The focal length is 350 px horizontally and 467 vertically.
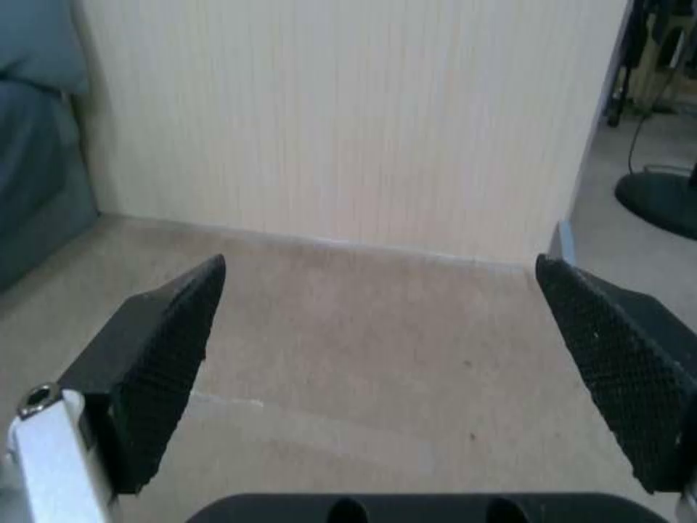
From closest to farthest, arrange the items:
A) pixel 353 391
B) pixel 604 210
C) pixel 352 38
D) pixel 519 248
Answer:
1. pixel 353 391
2. pixel 352 38
3. pixel 519 248
4. pixel 604 210

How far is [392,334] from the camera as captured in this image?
0.71 metres

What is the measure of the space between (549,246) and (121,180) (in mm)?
1129

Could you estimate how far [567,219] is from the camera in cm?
82.9

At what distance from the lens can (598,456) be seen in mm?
531

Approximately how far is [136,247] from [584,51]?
3.489ft

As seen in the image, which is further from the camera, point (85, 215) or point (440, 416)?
point (85, 215)

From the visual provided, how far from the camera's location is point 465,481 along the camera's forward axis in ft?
1.64

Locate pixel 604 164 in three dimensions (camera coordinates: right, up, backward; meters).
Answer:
(1.118, 0.317, -1.537)

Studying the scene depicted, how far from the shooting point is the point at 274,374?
62.7 centimetres

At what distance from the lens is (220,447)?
524 mm

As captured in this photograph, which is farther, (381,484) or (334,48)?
(334,48)

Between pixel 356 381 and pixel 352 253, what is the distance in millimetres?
344

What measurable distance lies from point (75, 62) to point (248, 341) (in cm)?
62.4

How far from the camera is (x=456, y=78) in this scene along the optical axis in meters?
0.72

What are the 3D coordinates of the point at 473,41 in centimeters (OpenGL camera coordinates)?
(24.3, 32.3, -69.0)

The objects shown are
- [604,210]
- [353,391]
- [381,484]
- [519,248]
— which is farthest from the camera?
[604,210]

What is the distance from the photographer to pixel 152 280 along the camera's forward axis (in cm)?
82.5

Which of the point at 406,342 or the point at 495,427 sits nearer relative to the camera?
the point at 495,427

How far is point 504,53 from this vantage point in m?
0.69

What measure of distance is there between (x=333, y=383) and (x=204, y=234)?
0.55 meters

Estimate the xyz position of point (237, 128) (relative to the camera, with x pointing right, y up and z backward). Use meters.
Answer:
(-0.268, 0.238, -0.851)

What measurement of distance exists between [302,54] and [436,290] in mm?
491
